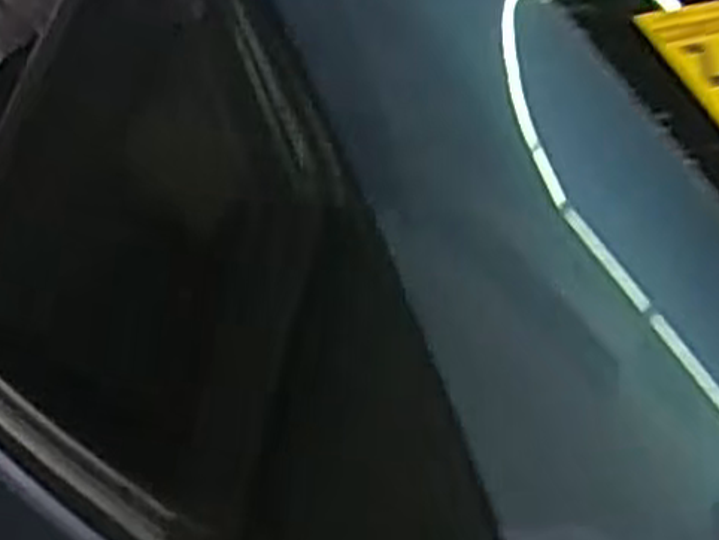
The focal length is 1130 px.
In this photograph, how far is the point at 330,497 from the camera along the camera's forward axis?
3.391 feet

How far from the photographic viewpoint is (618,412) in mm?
806

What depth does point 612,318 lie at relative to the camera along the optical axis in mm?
744

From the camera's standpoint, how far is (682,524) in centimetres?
79.7

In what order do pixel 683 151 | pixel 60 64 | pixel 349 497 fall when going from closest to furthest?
pixel 683 151 → pixel 60 64 → pixel 349 497

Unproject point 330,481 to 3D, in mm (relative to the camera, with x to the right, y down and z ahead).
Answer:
(-26, 189, 1019)

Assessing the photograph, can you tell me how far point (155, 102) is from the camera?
787 mm

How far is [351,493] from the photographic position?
40.30 inches

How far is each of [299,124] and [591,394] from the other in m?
0.296

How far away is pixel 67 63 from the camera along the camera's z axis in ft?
2.735

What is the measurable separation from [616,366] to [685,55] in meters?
0.317

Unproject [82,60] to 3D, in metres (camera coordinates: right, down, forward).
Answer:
(-0.199, -0.151, 0.813)

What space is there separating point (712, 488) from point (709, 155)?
373 millimetres

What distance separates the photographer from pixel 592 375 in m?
0.798

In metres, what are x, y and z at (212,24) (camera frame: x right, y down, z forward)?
(-0.085, -0.142, 0.652)

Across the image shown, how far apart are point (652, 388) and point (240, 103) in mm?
336

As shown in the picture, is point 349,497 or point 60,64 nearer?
point 60,64

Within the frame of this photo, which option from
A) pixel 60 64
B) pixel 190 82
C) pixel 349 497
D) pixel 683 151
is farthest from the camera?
pixel 349 497

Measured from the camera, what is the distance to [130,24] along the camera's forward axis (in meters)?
0.722

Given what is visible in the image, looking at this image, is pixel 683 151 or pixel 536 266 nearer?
pixel 683 151

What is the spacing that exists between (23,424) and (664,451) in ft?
1.434

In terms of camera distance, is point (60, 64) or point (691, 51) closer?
point (691, 51)

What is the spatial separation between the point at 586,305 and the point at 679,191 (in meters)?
0.274
